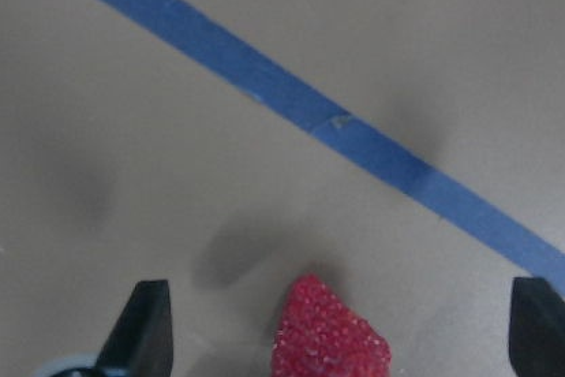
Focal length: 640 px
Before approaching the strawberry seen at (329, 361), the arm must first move 3 millimeters left and 9 millimeters down.
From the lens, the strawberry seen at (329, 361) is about 149 millimeters away.
